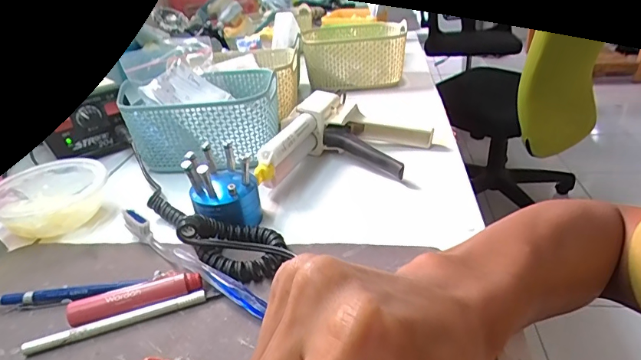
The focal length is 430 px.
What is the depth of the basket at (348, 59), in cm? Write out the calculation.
Opposite edges: (304, 60), (405, 53)
Actual span across the view ≈ 17.0 cm
Span in the image = √((405 - 304)² + (60 - 53)²) = 101 px
Distance from the camera = focal length · actual span / span in the image = 430 · 17.0 / 101 = 72.4 cm
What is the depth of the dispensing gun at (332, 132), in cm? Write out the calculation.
Opposite edges: (258, 150), (432, 138)
Actual span across the view ≈ 18.5 cm
Span in the image = √((432 - 258)² + (150 - 138)²) = 174 px
Distance from the camera = focal length · actual span / span in the image = 430 · 18.5 / 174 = 45.7 cm
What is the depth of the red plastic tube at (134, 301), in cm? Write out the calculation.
Opposite edges: (65, 316), (201, 278)
Actual span across the view ≈ 9.8 cm
Span in the image = √((201 - 65)² + (316 - 278)²) = 141 px
Distance from the camera = focal length · actual span / span in the image = 430 · 9.8 / 141 = 29.9 cm
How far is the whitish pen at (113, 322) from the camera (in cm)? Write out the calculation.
Opposite edges: (20, 351), (206, 295)
Actual span across the view ≈ 13.1 cm
Span in the image = √((206 - 20)² + (351 - 295)²) = 194 px
Distance from the camera = focal length · actual span / span in the image = 430 · 13.1 / 194 = 29.0 cm
